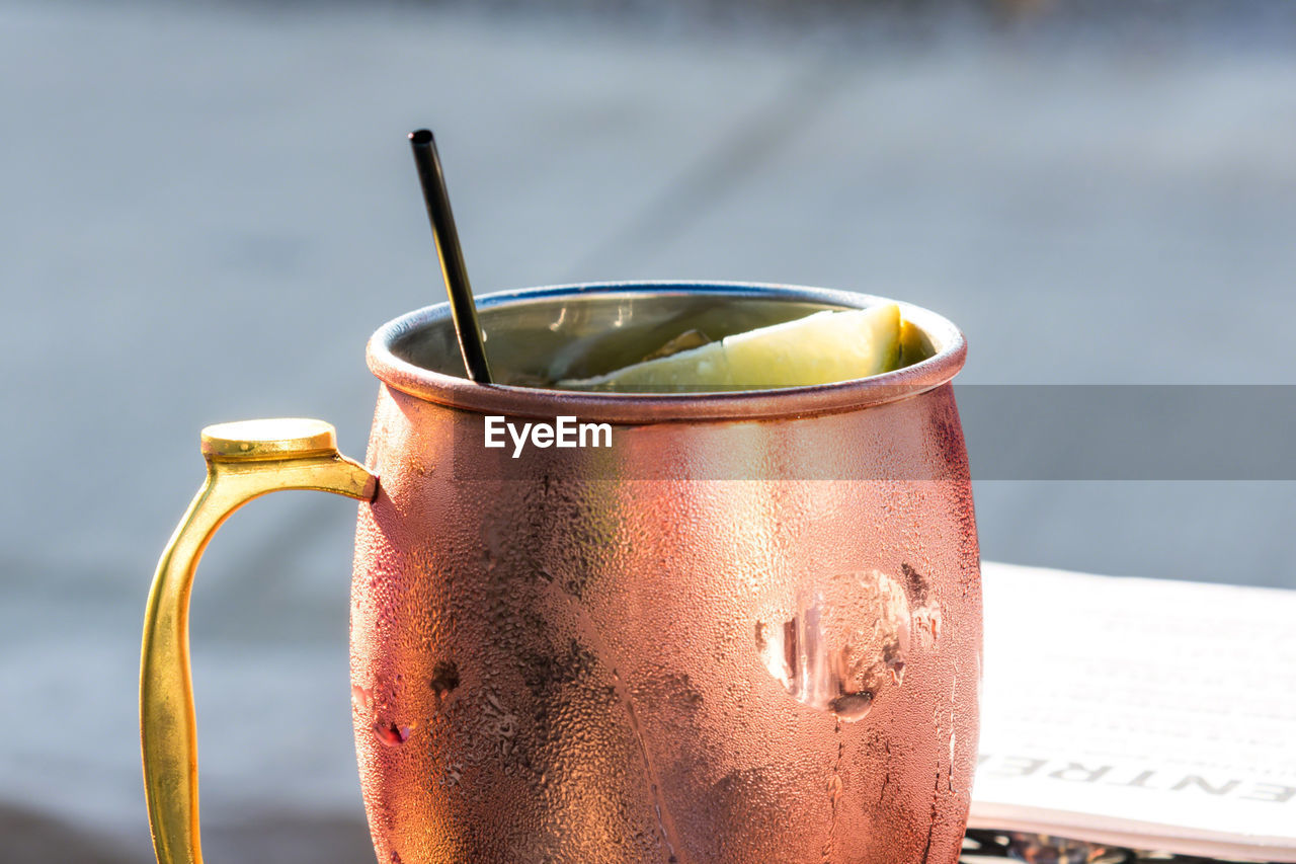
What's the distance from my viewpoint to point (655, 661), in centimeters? 28.5
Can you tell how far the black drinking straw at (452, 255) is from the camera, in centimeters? 30.8
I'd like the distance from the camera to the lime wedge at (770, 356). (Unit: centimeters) 33.0
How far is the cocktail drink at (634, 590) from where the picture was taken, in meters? 0.285
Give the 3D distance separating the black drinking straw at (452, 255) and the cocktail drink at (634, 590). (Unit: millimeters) 58
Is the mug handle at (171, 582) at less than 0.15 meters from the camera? no
